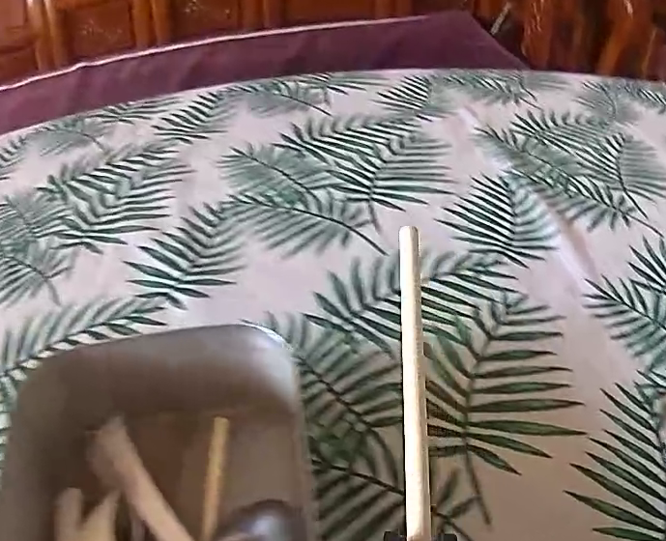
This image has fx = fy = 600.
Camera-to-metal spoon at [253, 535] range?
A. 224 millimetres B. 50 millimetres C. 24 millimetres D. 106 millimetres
A
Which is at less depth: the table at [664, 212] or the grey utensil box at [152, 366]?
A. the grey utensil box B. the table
A
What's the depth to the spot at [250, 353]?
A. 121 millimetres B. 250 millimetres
B
